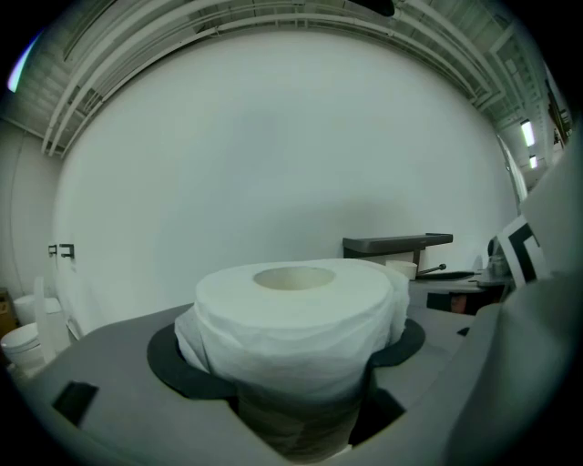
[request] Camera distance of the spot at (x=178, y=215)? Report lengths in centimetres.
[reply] 31
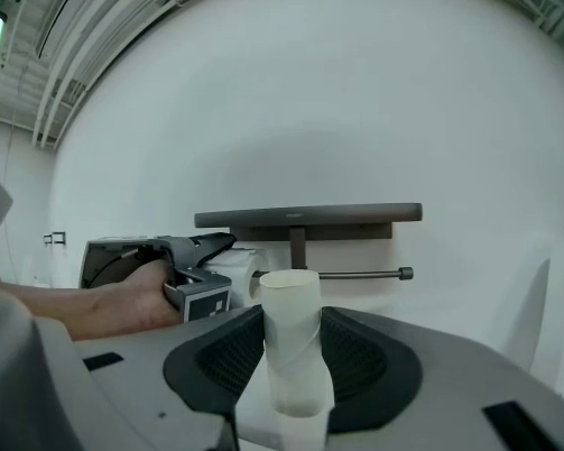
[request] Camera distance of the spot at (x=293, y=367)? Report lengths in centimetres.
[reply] 9
